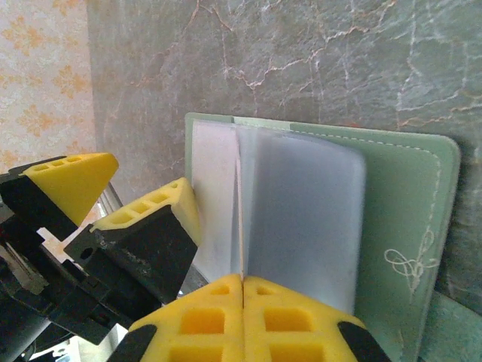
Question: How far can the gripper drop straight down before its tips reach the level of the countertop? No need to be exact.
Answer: Roughly 0.03 m

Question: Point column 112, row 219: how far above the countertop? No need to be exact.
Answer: Roughly 0.06 m

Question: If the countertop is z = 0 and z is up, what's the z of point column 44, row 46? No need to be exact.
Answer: Roughly 0.07 m

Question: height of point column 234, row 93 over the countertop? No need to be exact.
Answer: Roughly 0.00 m

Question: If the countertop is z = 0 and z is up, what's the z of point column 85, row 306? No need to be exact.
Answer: Roughly 0.07 m

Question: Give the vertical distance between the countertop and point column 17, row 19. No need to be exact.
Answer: Roughly 0.10 m

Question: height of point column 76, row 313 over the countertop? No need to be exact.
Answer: Roughly 0.07 m

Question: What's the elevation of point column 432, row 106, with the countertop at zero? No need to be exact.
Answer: Roughly 0.00 m

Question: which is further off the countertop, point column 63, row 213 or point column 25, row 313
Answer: Point column 25, row 313

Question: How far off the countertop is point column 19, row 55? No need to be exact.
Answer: Roughly 0.10 m

